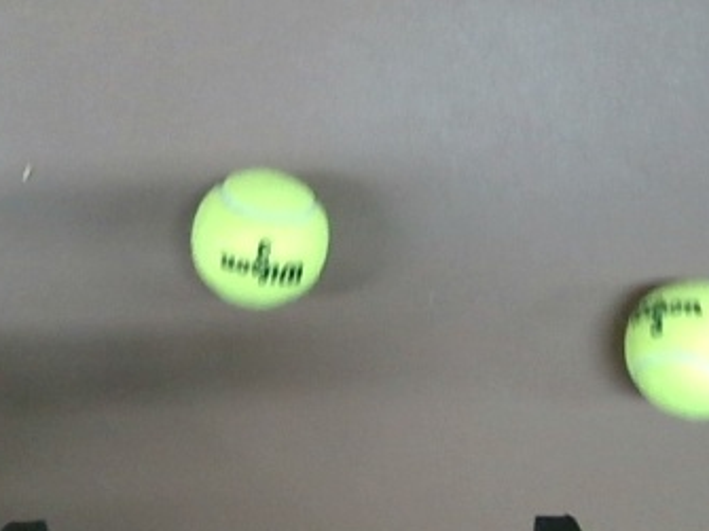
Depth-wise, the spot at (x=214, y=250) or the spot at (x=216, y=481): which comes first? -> The spot at (x=214, y=250)
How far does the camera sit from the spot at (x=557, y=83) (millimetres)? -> About 432 mm
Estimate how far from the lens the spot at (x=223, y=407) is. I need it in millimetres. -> About 463 mm
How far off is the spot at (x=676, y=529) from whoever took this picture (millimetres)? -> About 469 mm
